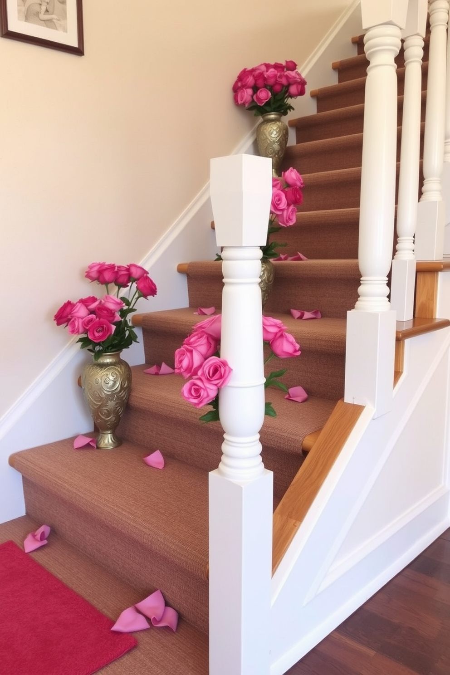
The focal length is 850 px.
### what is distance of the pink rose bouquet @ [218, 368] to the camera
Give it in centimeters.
161 centimeters

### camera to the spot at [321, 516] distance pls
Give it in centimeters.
189 centimeters

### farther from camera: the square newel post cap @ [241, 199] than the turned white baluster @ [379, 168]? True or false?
False

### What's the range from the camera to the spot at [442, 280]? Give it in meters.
2.30 meters

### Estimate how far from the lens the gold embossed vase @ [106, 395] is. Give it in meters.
2.42 meters

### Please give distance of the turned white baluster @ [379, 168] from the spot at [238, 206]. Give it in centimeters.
54 centimeters

